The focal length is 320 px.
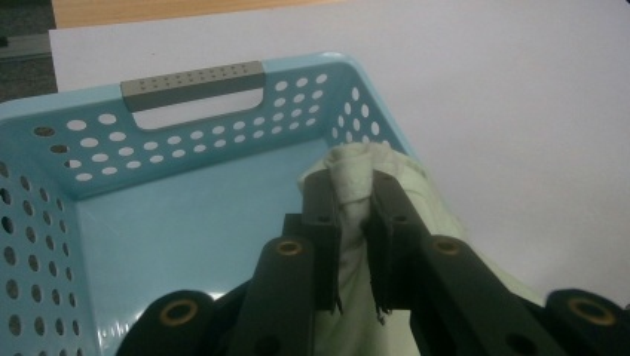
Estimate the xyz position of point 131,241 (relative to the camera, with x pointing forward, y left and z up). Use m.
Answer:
(0.214, 0.123, -0.042)

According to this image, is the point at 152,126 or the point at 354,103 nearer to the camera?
the point at 354,103

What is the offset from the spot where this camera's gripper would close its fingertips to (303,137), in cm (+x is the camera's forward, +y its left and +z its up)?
(16.1, 1.9, 4.2)

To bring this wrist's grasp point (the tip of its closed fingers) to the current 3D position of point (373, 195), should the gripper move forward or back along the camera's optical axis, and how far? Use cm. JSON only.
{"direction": "back", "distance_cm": 2.0}

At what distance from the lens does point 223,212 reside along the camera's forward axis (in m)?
0.236

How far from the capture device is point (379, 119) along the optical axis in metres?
0.207

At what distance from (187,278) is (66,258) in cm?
6.9

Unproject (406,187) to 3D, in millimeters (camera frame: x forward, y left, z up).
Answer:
(107, -30, -3)

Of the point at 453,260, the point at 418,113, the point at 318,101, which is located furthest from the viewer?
the point at 418,113

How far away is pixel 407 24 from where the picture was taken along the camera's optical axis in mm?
385

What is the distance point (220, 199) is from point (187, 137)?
0.052m

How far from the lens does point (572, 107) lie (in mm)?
379

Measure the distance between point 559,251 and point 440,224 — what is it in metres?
0.259

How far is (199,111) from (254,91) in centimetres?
5.3

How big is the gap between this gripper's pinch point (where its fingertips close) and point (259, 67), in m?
0.122

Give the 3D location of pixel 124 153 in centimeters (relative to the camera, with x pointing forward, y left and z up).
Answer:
(20.3, 12.1, 1.6)

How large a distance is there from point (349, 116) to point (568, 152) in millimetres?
270

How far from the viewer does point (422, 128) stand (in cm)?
31.6

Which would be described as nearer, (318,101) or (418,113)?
(318,101)

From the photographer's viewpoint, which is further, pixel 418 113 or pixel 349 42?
pixel 349 42

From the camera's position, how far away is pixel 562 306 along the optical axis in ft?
0.186

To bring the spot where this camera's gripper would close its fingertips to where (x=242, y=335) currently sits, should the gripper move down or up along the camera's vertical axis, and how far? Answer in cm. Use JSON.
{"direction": "down", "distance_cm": 1.6}

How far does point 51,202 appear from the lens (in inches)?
7.41

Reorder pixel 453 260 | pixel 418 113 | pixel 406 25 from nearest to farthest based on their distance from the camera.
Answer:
pixel 453 260 < pixel 418 113 < pixel 406 25

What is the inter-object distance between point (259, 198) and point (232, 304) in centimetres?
18.5

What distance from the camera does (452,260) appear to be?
6.7 cm

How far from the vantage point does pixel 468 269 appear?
0.064 meters
